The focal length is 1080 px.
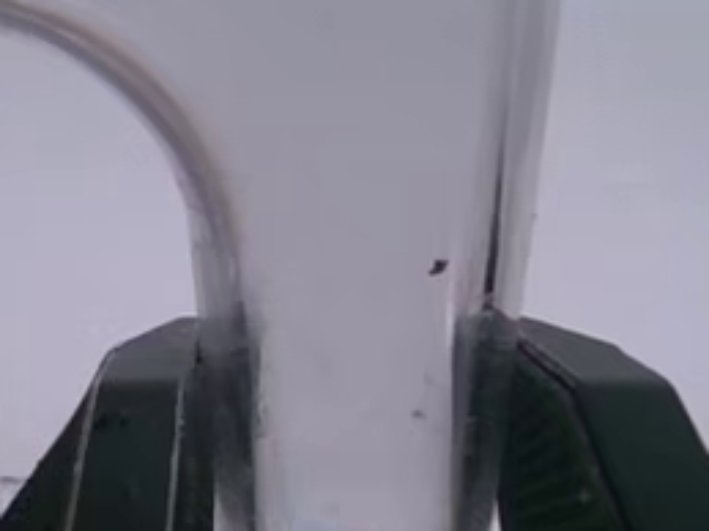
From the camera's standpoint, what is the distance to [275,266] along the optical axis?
0.09 metres

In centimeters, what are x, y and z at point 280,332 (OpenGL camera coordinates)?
(-0.6, -0.6, -9.0)

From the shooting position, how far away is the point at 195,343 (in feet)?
0.27

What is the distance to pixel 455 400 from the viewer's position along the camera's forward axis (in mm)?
95

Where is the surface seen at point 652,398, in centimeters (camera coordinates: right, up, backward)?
(2.1, -0.9, -7.9)

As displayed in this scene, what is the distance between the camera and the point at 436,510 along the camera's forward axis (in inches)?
3.80

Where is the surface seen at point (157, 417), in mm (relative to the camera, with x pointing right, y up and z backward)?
(-14, -11, -74)

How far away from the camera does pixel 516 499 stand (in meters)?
0.09

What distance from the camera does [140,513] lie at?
67 mm

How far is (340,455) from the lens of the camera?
3.59 inches

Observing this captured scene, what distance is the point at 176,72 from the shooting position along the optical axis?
0.09 meters

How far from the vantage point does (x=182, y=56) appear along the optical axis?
0.09m
